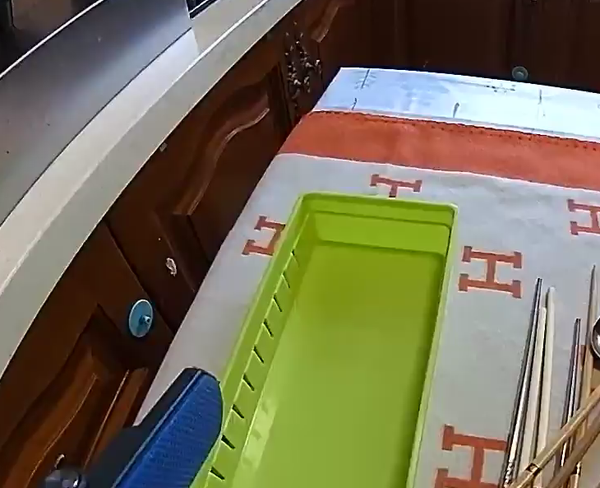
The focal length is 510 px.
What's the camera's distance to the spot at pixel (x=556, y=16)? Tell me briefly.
About 853 millimetres.

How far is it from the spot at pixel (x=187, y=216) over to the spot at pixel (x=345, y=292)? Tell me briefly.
~244 millimetres

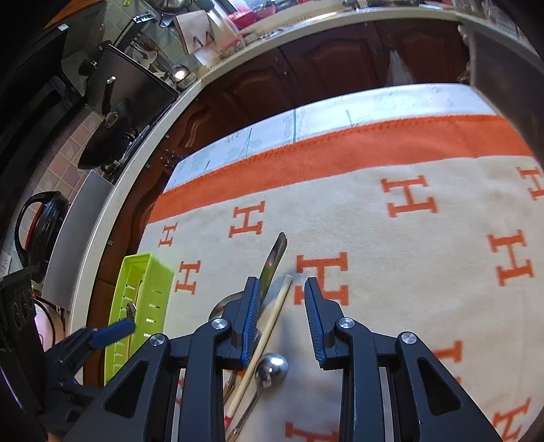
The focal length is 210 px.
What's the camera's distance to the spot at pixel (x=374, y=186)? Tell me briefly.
About 179 millimetres.

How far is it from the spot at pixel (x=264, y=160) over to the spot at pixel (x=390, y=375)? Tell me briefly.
~276 millimetres

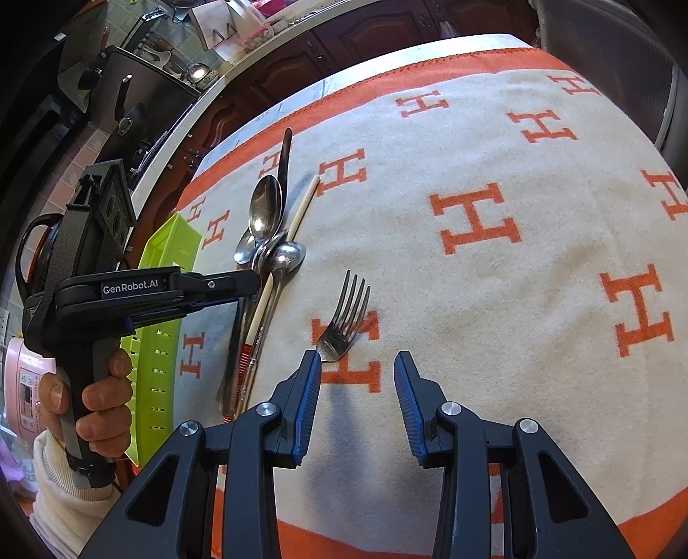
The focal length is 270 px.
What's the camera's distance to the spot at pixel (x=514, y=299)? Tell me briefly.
About 116 millimetres.

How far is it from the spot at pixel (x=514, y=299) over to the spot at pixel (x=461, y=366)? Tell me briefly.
~43 millimetres

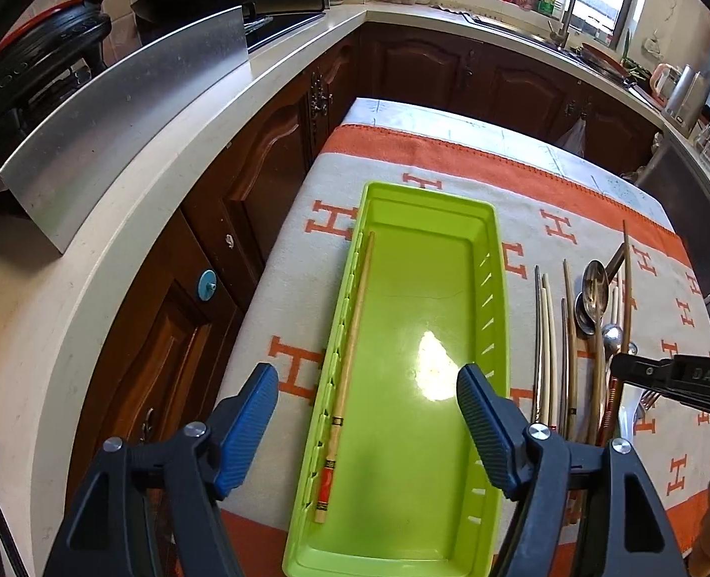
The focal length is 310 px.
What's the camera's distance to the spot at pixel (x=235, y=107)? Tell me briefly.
About 257 millimetres.

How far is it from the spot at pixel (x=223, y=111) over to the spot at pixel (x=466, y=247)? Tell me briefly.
~271 millimetres

